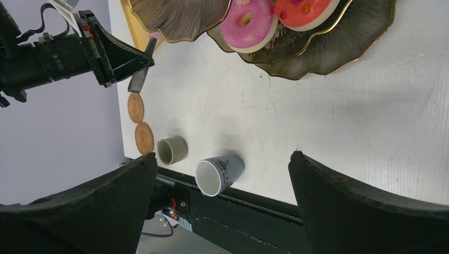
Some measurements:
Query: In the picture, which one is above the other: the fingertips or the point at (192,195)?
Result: the fingertips
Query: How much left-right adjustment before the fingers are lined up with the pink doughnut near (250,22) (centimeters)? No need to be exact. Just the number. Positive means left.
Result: -3
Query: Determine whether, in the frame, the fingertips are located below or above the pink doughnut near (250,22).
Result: below
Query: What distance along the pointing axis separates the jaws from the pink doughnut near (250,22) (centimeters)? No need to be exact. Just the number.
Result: 17
